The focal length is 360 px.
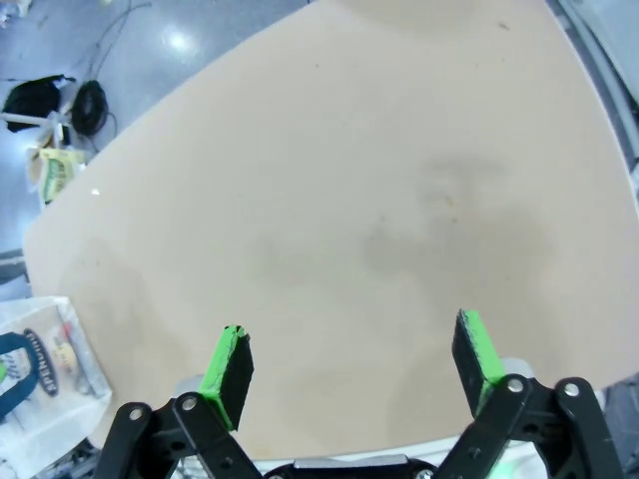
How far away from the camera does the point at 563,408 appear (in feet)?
0.246

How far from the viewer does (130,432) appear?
0.081m

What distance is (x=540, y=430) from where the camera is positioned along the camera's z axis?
0.081 m

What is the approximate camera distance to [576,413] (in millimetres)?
71

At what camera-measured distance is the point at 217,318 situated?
0.472m

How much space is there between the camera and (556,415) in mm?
78

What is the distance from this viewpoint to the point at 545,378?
12.88 inches

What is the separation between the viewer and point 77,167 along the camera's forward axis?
70.02 inches

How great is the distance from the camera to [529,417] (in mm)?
81
